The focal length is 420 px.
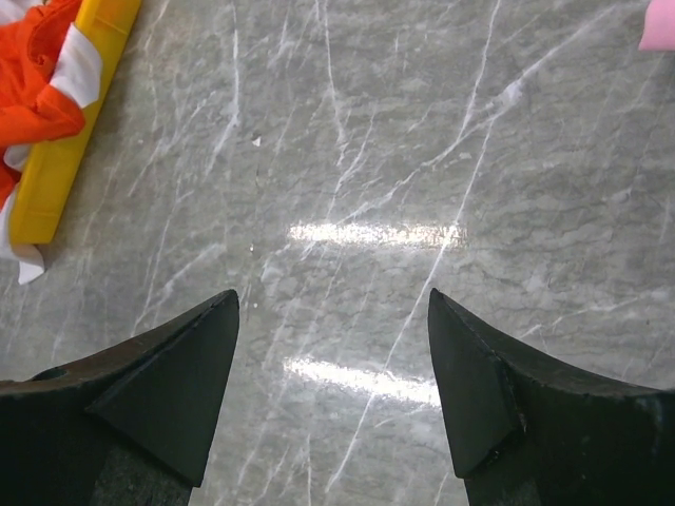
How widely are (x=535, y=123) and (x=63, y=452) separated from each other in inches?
12.41

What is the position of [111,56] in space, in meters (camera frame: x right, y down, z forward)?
(-0.283, -0.235, 0.494)

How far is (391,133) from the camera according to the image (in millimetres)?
342

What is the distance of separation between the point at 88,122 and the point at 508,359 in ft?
1.93

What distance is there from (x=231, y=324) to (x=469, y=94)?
0.859ft

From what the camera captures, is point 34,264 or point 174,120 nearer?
point 174,120

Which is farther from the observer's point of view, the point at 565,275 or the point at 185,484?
the point at 565,275

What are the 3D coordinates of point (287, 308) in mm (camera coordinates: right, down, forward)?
(-53, 52, 379)

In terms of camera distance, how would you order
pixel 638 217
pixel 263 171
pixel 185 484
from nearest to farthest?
pixel 185 484, pixel 638 217, pixel 263 171

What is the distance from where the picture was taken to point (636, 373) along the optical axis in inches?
10.12

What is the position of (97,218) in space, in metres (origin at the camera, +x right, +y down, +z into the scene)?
(-0.312, -0.040, 0.517)

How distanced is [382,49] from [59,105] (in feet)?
1.20

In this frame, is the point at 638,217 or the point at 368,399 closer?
the point at 638,217

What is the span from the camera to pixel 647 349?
255mm

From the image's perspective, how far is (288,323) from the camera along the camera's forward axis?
0.38 meters

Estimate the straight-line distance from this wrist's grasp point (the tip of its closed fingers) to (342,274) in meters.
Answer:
0.21

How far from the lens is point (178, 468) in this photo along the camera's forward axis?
0.10 meters

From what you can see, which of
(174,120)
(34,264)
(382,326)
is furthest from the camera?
(34,264)

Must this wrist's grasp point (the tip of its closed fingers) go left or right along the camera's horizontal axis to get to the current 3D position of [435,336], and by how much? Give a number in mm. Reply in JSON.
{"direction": "right", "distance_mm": 35}

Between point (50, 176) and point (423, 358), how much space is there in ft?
1.63

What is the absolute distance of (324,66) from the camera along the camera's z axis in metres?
0.38

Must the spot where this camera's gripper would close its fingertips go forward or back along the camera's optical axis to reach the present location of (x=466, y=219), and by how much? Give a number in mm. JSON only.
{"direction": "forward", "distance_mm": 161}

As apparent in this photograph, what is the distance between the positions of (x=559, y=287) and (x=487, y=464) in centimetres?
22.5

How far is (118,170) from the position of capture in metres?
0.50

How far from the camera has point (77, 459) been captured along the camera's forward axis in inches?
2.49

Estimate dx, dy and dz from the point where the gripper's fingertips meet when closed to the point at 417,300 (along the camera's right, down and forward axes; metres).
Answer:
(0.061, 0.021, 0.175)

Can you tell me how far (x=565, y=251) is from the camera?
27.9 centimetres
